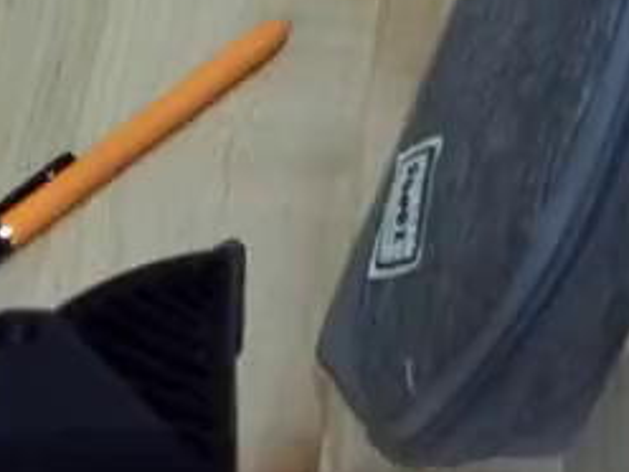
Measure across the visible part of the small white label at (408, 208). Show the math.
Actual size ≈ 3.9 cm
Endpoints: (391, 278), (425, 140)
Apparent size = √((425 − 391)² + (278 − 140)²) = 142 px
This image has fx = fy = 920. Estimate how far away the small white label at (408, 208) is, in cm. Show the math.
Distance from the camera = focal length × actual size ÷ apparent size = 920 × 3.9 ÷ 142 = 25.3 cm
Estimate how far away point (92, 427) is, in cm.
12.2
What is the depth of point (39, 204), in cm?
28.0
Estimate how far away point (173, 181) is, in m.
0.292
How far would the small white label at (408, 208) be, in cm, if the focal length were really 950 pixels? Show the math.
Distance from the camera = focal length × actual size ÷ apparent size = 950 × 3.9 ÷ 142 = 26.1 cm
